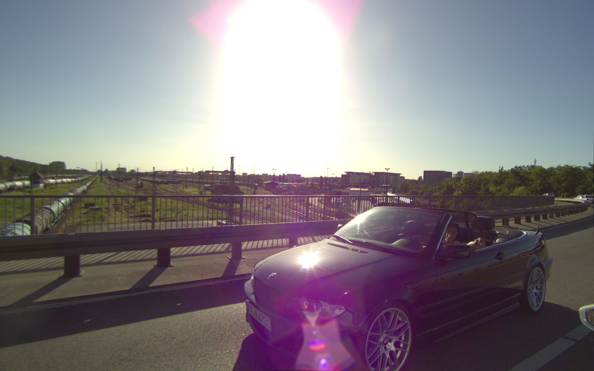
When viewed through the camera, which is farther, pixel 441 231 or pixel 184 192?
pixel 184 192

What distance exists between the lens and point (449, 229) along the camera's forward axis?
4786mm

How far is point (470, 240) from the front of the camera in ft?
11.1

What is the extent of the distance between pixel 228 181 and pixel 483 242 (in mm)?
64163

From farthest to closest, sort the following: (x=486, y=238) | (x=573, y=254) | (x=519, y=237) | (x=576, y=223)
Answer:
(x=576, y=223) → (x=573, y=254) → (x=486, y=238) → (x=519, y=237)

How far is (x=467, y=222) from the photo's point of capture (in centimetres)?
479

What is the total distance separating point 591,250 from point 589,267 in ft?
8.41

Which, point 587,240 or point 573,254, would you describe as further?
point 587,240

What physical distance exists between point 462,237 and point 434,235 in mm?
744

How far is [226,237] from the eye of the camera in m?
5.67

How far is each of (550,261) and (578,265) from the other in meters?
3.10

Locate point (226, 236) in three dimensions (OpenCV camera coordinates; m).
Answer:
(-1.36, 0.88, 5.70)

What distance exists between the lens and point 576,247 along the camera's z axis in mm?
8241

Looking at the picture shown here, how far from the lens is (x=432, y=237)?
495 cm

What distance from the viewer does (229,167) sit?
65.6 metres

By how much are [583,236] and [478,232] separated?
9764 millimetres

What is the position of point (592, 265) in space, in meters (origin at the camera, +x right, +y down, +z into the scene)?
(5.98, 1.52, 6.22)

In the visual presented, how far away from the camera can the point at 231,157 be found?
65.8 m

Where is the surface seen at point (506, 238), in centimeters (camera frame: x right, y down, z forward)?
(240, 56, 351)

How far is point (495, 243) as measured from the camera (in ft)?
10.6

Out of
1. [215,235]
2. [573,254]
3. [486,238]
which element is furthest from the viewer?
[573,254]

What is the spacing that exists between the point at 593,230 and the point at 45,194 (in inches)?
699

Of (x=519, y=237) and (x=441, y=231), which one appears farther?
(x=441, y=231)
